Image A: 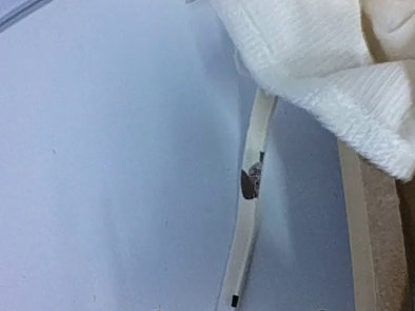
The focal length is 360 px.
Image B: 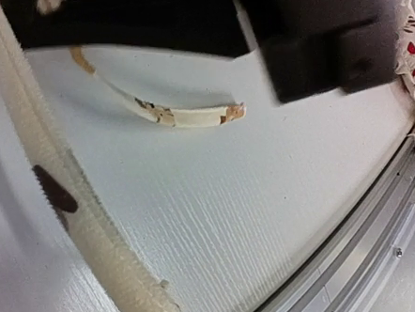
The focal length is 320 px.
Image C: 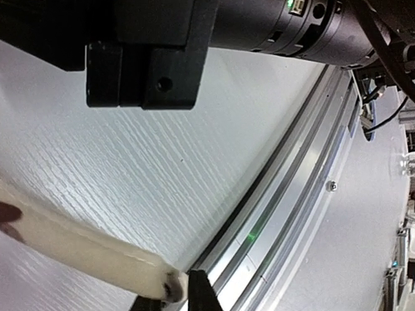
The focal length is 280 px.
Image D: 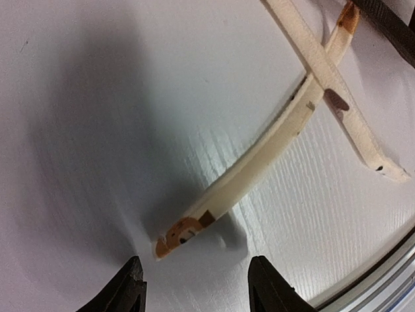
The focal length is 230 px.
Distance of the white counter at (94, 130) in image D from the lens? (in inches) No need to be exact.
I'd say 3 in.
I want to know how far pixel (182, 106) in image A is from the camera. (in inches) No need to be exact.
The camera is 9 in from pixel (182, 106) in image A.
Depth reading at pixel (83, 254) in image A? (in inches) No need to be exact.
Pixel (83, 254) in image A sits about 9 in away.
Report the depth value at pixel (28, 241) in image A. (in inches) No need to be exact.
The camera is 9 in from pixel (28, 241) in image A.
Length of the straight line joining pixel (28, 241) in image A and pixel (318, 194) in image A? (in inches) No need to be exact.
My estimate is 8 in.
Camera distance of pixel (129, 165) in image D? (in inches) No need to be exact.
4 in.
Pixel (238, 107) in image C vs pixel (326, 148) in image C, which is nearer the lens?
That would be pixel (238, 107) in image C.
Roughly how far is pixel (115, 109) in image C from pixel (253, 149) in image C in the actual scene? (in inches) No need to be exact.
They're about 4 in apart.
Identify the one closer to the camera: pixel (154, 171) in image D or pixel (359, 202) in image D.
Looks like pixel (154, 171) in image D.
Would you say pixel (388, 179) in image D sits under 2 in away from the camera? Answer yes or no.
no
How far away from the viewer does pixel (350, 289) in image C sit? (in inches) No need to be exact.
Approximately 14 in.
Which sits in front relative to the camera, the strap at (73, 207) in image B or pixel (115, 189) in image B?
Going with the strap at (73, 207) in image B.
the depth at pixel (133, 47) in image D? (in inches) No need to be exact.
About 3 in from the camera.
